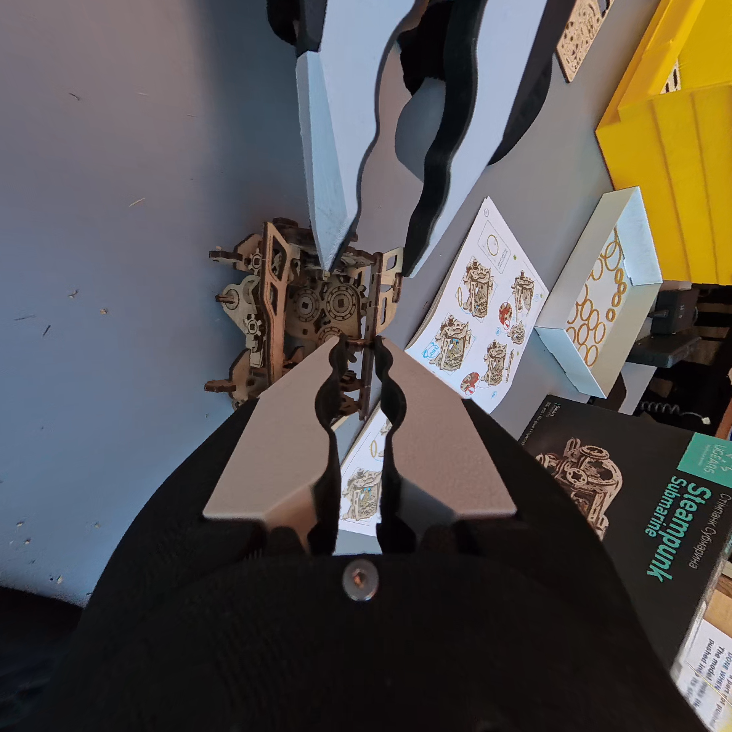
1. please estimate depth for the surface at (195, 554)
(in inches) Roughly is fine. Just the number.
2
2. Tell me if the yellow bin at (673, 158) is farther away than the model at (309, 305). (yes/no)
yes
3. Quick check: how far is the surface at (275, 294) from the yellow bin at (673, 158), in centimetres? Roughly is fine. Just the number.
42
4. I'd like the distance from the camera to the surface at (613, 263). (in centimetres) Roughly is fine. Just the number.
40
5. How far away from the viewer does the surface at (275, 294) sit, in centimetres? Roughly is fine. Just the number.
13
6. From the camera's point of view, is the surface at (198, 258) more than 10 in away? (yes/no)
no
